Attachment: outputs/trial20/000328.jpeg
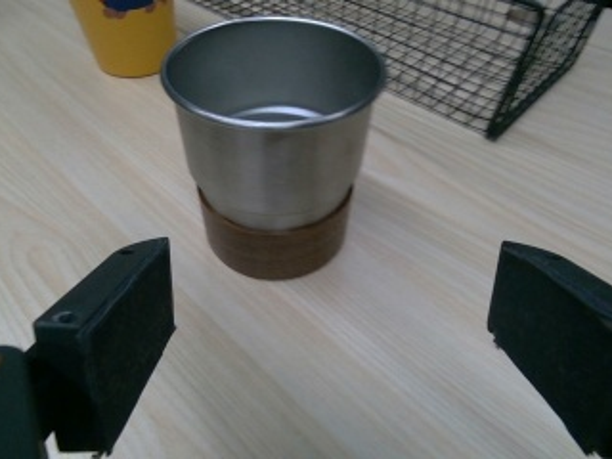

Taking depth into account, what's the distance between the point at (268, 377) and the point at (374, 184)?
~120 millimeters
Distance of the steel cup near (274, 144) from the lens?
~126 millimeters
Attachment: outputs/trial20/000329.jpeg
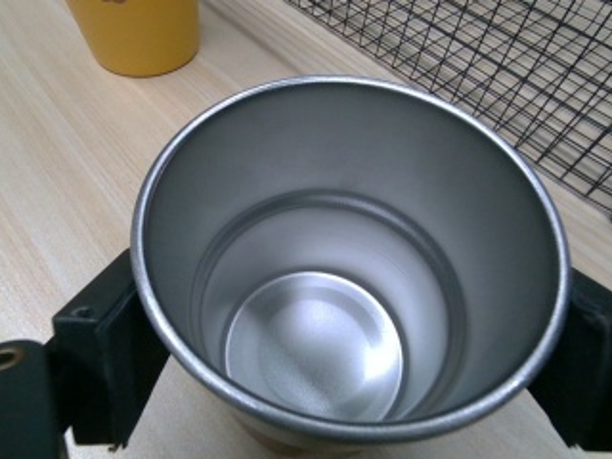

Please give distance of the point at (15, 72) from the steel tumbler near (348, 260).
~208 millimeters
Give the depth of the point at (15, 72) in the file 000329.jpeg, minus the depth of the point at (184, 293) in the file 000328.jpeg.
36 millimeters
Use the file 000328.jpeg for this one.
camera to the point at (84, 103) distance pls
~268 millimeters
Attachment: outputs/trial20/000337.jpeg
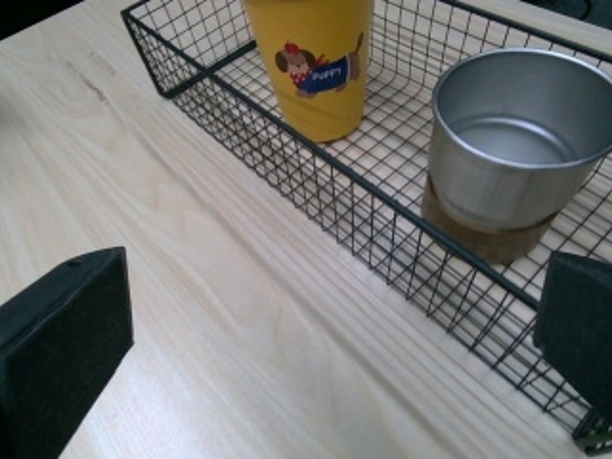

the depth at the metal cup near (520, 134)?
~225 millimeters
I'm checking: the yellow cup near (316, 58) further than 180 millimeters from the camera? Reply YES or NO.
YES
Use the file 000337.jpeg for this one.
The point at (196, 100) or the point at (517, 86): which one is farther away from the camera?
The point at (196, 100)
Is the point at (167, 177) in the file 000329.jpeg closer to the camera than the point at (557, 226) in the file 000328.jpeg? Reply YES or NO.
YES
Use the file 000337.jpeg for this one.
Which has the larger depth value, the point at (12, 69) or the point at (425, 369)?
The point at (12, 69)
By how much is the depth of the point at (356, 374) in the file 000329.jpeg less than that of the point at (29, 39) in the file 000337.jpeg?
323 millimeters
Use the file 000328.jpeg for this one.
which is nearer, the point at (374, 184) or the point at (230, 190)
The point at (230, 190)
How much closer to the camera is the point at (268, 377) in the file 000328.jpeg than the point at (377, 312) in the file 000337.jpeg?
72 millimeters
